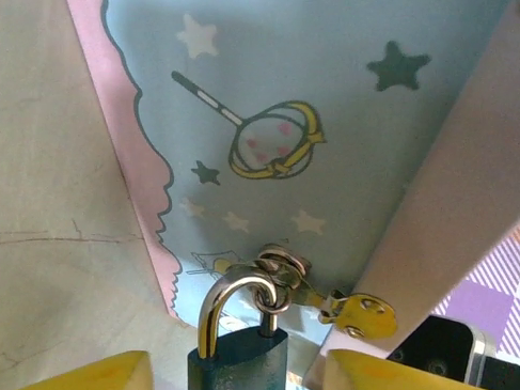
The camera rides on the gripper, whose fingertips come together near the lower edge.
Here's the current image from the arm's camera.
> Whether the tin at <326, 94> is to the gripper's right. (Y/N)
Y
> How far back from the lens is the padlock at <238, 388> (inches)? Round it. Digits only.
4
